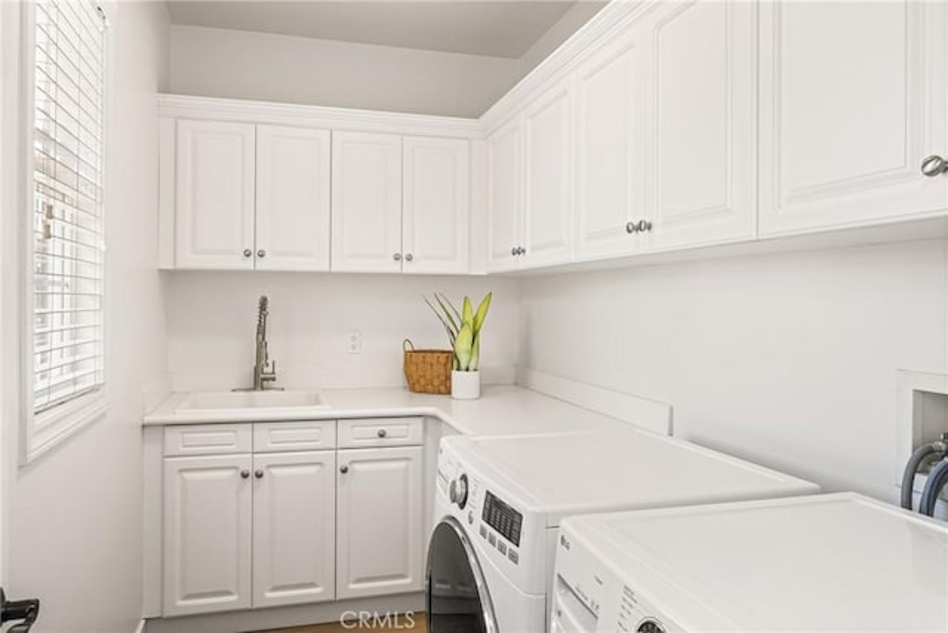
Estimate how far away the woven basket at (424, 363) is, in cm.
308.0
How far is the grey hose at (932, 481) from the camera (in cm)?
128.8
